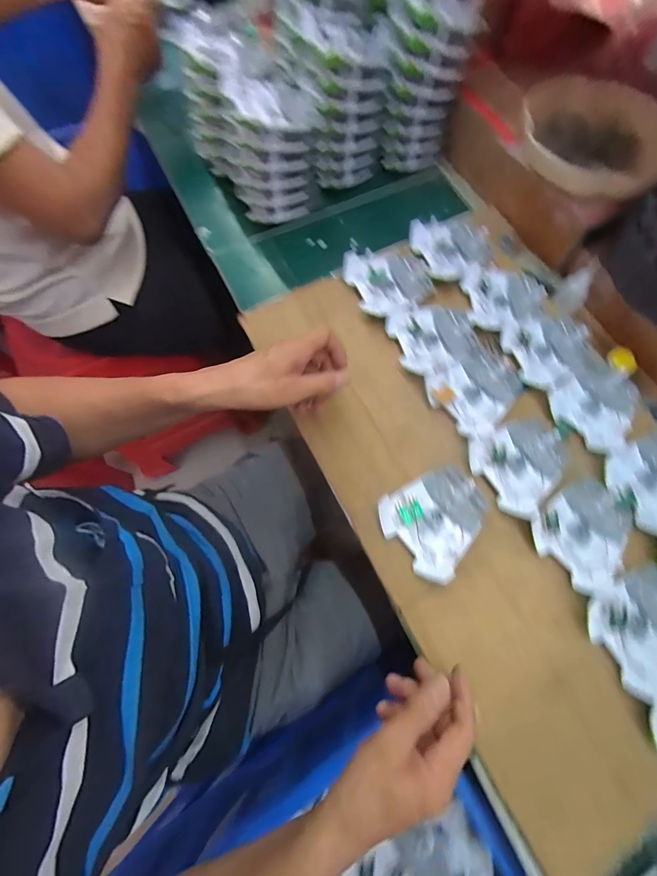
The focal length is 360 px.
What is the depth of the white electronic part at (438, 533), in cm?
39.3
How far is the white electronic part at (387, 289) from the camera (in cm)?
49.1
